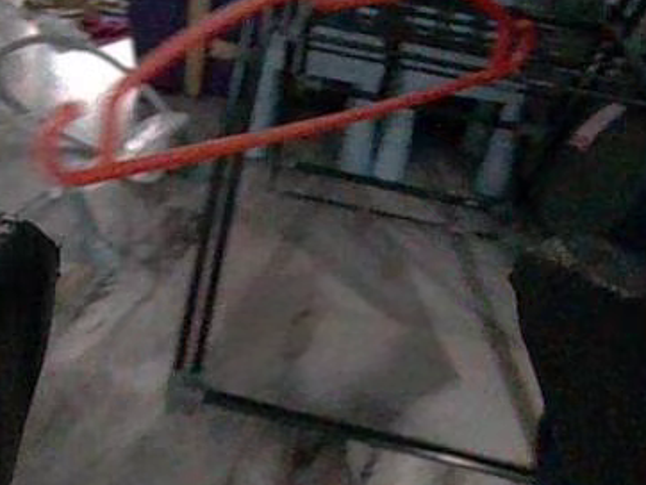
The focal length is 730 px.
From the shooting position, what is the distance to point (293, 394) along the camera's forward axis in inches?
41.86

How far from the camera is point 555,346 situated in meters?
0.100

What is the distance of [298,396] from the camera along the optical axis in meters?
1.063

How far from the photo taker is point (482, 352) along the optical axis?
1.232m

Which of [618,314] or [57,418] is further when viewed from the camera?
[57,418]

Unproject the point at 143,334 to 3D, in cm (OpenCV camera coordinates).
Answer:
(-27.7, 14.2, 109.6)

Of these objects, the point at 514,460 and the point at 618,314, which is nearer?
the point at 618,314

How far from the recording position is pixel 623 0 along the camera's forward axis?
1.158 metres

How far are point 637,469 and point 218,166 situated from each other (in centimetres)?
83.1

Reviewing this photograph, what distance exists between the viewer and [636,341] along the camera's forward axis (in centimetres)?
8.3

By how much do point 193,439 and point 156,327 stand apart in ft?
0.738

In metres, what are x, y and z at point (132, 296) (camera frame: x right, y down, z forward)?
(-0.311, 0.090, 1.160)

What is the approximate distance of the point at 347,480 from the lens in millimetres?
957

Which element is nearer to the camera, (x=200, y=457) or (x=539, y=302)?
(x=539, y=302)

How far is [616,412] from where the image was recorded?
0.087 meters

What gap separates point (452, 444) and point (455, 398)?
9.1 cm

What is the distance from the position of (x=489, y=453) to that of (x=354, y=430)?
0.206 m
